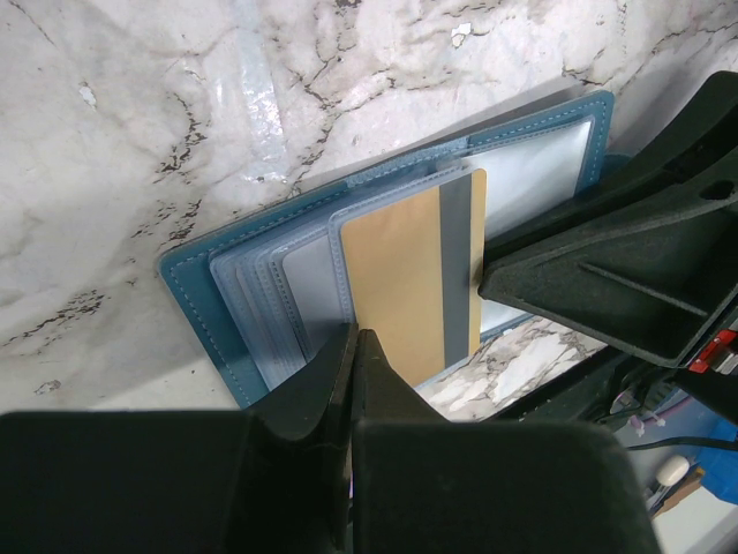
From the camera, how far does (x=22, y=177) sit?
0.316ft

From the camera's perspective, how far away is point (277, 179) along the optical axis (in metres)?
0.126

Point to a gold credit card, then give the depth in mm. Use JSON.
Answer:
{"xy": [404, 277], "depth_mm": 151}

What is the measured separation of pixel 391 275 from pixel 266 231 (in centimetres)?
4.2

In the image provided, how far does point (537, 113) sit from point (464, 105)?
2.7 cm

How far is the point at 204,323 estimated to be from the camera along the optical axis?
0.441ft

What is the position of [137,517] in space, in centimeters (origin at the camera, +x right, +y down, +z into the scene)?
(-1.5, 1.5, 2.9)

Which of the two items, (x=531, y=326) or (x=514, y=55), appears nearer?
(x=514, y=55)

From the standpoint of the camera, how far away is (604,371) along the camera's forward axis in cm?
33.9

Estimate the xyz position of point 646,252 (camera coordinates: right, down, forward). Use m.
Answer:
(0.098, -0.011, 0.161)

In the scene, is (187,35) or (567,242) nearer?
(187,35)

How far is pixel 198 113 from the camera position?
0.352 feet

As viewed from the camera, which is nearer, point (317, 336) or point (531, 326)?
point (317, 336)

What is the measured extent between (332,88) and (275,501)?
0.343 feet

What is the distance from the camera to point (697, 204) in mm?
145

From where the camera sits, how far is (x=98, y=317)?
0.397 feet

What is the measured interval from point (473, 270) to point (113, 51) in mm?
126

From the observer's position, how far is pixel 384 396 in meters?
0.087
